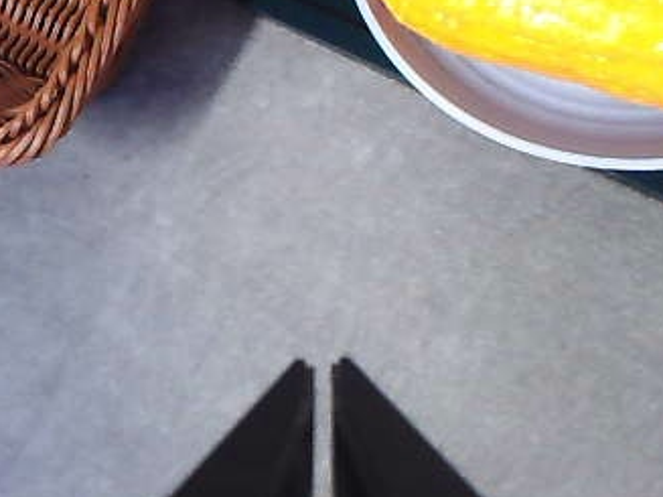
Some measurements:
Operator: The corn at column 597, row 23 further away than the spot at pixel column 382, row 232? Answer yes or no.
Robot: No.
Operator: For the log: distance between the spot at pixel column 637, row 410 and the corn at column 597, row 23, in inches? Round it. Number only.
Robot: 5
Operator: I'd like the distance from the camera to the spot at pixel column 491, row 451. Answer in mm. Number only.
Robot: 307
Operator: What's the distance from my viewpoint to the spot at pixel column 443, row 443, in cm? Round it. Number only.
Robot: 31
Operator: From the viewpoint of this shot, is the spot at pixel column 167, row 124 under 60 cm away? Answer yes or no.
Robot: Yes.
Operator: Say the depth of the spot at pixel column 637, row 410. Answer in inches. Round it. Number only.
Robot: 12
